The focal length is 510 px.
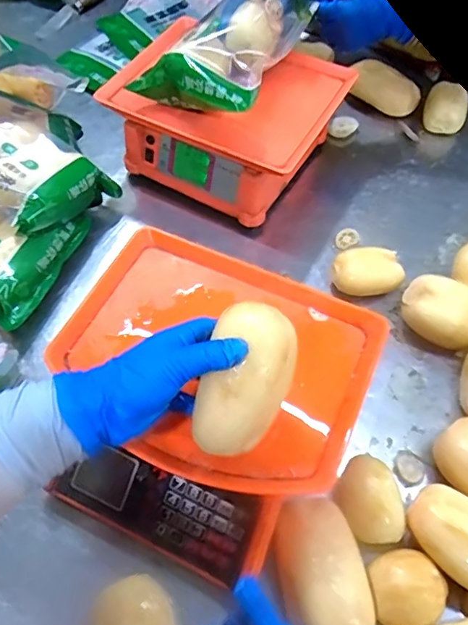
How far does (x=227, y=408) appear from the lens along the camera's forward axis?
0.383 metres

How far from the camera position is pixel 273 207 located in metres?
0.780

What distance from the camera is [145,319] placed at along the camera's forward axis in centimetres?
51.6

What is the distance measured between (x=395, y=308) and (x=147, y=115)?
0.430 metres

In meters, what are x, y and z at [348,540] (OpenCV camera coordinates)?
(0.105, 0.209, 0.470)

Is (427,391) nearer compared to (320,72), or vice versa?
(427,391)

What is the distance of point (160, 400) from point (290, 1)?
59.5cm

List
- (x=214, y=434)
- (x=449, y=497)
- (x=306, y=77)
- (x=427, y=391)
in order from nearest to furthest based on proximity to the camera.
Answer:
1. (x=214, y=434)
2. (x=449, y=497)
3. (x=427, y=391)
4. (x=306, y=77)

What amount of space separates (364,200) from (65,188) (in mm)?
435

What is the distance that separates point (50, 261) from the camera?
0.645 meters

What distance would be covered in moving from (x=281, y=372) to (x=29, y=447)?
187 mm

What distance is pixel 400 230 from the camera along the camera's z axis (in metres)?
0.745

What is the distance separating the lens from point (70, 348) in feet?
1.615

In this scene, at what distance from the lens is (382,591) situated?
0.453 meters

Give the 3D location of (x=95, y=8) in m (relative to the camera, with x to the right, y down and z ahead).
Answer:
(-0.291, -0.640, 1.058)

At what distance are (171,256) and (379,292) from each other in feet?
0.923

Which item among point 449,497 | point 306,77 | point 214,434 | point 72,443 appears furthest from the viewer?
point 306,77

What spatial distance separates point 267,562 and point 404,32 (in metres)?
0.711

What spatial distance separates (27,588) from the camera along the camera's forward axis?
19.21 inches

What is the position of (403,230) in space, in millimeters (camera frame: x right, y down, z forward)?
(249, -120, 746)

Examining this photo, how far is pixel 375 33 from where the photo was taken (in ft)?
2.368
